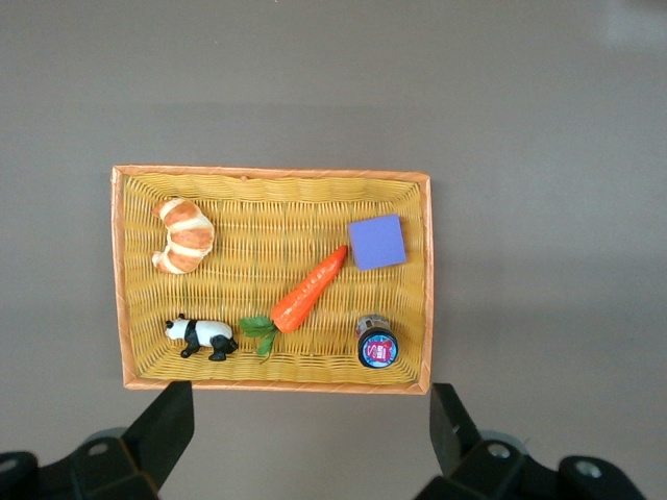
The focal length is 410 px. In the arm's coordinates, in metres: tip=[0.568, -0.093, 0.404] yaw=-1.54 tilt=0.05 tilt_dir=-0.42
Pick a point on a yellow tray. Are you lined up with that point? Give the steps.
Yellow tray: at (278, 219)
Going straight down, the gripper lands at: (324, 287)
Gap right in the image ≈ -0.061 m
Gap up in the image ≈ 0.094 m
Image right, in the arm's axes = (cos(yaw), sin(yaw)) = (cos(-1.54), sin(-1.54)) = (0.031, -1.000)
Image up, in the arm's axes = (-sin(yaw), cos(yaw)) = (1.000, 0.031)
Move = gap right × image right + gap up × image up = -0.061 × (0.031, -1.000) + 0.094 × (1.000, 0.031) = (0.092, 0.064) m
Target = tip + move = (0.568, -0.093) + (0.092, 0.064) = (0.660, -0.029) m
Length of the move = √(0.092² + 0.064²) = 0.112 m
Lined up (within 0.02 m)? 0.112 ≥ 0.02, so no
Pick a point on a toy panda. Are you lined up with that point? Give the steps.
Toy panda: at (210, 333)
Going straight down, the gripper lands at: (324, 287)
Gap right in the image ≈ -0.153 m
Gap up in the image ≈ -0.057 m
Image right, in the arm's axes = (cos(yaw), sin(yaw)) = (cos(-1.54), sin(-1.54)) = (0.031, -1.000)
Image up, in the arm's axes = (-sin(yaw), cos(yaw)) = (1.000, 0.031)
Move = gap right × image right + gap up × image up = -0.153 × (0.031, -1.000) + (-0.057) × (1.000, 0.031) = (-0.062, 0.151) m
Target = tip + move = (0.568, -0.093) + (-0.062, 0.151) = (0.506, 0.058) m
Length of the move = √((-0.062)² + 0.151²) = 0.163 m
Lined up (within 0.02 m)? 0.163 ≥ 0.02, so no
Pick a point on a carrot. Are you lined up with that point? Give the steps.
Carrot: at (293, 309)
Going straight down, the gripper lands at: (324, 287)
Gap right in the image ≈ -0.041 m
Gap up in the image ≈ -0.026 m
Image right, in the arm's axes = (cos(yaw), sin(yaw)) = (cos(-1.54), sin(-1.54)) = (0.031, -1.000)
Image up, in the arm's axes = (-sin(yaw), cos(yaw)) = (1.000, 0.031)
Move = gap right × image right + gap up × image up = -0.041 × (0.031, -1.000) + (-0.026) × (1.000, 0.031) = (-0.027, 0.040) m
Target = tip + move = (0.568, -0.093) + (-0.027, 0.040) = (0.541, -0.053) m
Length of the move = √((-0.027)² + 0.040²) = 0.048 m
Lined up (within 0.02 m)? 0.048 ≥ 0.02, so no
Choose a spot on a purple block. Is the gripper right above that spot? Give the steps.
Purple block: at (378, 247)
Going straight down, the gripper lands at: (324, 287)
Gap right in the image ≈ 0.069 m
Gap up in the image ≈ 0.054 m
Image right, in the arm's axes = (cos(yaw), sin(yaw)) = (cos(-1.54), sin(-1.54)) = (0.031, -1.000)
Image up, in the arm's axes = (-sin(yaw), cos(yaw)) = (1.000, 0.031)
Move = gap right × image right + gap up × image up = 0.069 × (0.031, -1.000) + 0.054 × (1.000, 0.031) = (0.056, -0.067) m
Target = tip + move = (0.568, -0.093) + (0.056, -0.067) = (0.624, -0.160) m
Length of the move = √(0.056² + (-0.067)²) = 0.087 m
Lined up (within 0.02 m)? 0.087 ≥ 0.02, so no
